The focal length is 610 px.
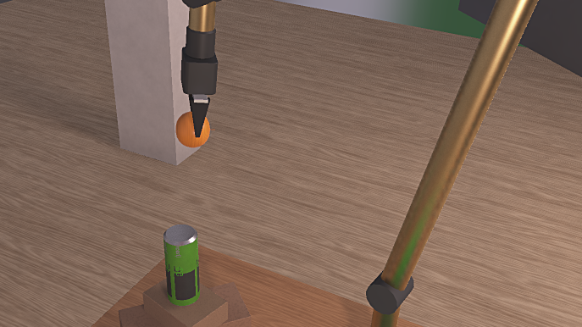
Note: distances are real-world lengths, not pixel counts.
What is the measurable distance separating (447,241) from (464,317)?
1.463ft

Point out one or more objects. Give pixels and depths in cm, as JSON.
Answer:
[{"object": "can", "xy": [181, 264], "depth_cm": 95.2}]

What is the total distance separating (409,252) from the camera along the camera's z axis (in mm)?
938

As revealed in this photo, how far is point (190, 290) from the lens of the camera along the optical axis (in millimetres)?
985

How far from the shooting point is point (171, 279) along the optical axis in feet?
3.187

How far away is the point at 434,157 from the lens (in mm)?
848

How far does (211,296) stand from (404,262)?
0.328m

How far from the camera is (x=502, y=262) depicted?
2496 millimetres

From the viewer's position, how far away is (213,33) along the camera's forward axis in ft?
3.415

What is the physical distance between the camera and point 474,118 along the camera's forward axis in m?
0.789

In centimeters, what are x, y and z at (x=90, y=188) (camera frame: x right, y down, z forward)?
(-93.2, 11.6, 282.1)

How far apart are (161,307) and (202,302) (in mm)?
66

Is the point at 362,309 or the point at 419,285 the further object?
the point at 419,285

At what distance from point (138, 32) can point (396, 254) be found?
2.120m

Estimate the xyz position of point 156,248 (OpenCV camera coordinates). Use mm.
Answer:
(-547, 346, 2470)

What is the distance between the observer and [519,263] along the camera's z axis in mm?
2497
